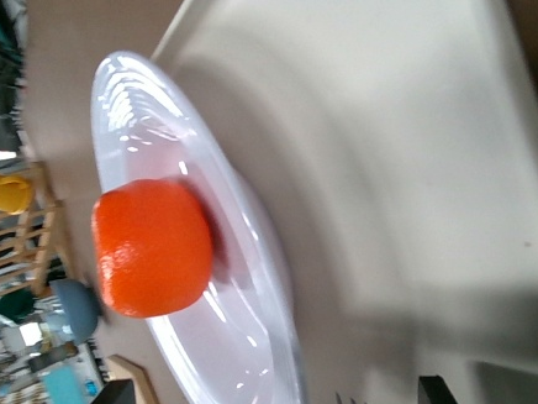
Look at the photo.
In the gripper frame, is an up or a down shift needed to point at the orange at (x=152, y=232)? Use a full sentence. To aim directly at the orange at (x=152, y=232), the end effector must shift, in its own frame, up.
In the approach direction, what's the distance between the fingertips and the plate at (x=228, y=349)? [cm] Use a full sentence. Depth-wise, along the approach, the plate at (x=228, y=349) lies in front of the fingers by 13 centimetres.
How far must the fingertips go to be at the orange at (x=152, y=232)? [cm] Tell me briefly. Distance from the fingertips to the orange at (x=152, y=232): 11 centimetres.
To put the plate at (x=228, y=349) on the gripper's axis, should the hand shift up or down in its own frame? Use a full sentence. For pointing at the plate at (x=228, y=349), the required vertical shift in gripper coordinates is down.
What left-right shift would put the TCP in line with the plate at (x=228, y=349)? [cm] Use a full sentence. Measured sideways from the fingers, the position of the plate at (x=228, y=349) is 4 centimetres left.
